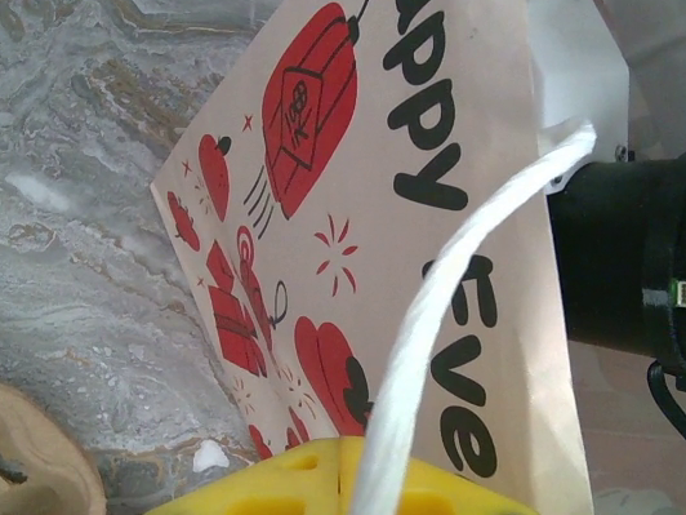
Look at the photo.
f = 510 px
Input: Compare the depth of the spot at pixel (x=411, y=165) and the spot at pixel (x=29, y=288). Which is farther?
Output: It would be the spot at pixel (x=29, y=288).
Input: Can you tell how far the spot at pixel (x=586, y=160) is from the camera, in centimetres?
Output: Somewhere near 15.2 cm.
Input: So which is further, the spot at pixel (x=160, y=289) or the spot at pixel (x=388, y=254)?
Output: I think the spot at pixel (x=160, y=289).
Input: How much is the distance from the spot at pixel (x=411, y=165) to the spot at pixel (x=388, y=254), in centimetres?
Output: About 2.2 cm, straight-line.
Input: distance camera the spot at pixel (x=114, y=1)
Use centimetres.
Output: Its depth is about 32.2 cm.
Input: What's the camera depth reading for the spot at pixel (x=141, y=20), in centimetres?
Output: It's 32.9 cm away.
